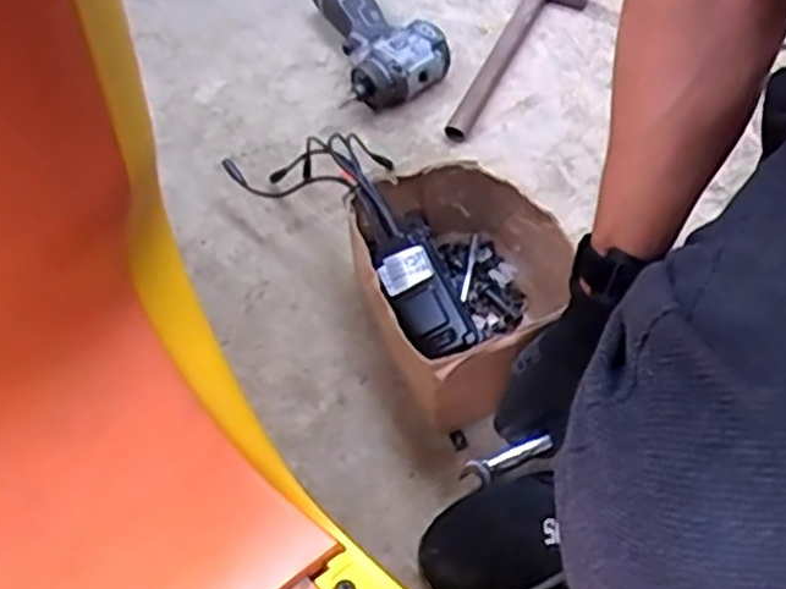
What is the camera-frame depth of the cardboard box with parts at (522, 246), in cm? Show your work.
Edge pixels: (449, 161), (449, 434)
True size across the view ≈ 23.0 cm
Size in pixels = 434 - 161 = 273 px
Focal length ≈ 800 px
Distance = focal length * true size / size in pixels = 800 * 23.0 / 273 = 67.4 cm
